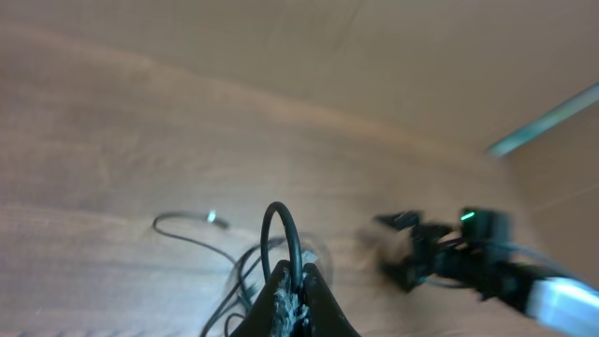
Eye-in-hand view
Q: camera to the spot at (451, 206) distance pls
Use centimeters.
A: 81.9 cm.
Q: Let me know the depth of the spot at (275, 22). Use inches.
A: 24.2 in.
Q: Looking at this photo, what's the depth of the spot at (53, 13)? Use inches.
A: 22.8 in.
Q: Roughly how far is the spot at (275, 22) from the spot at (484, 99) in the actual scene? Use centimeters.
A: 60.1 cm.
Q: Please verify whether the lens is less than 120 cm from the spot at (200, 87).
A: Yes.
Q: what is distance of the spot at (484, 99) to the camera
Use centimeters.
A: 82.5 cm.
